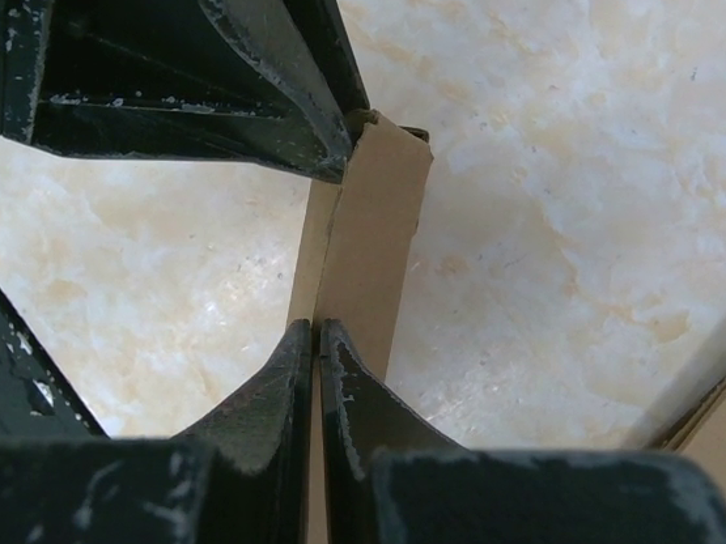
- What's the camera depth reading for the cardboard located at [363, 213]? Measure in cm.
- 15.4 cm.
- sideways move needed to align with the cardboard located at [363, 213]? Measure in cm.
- 1.2 cm to the right.
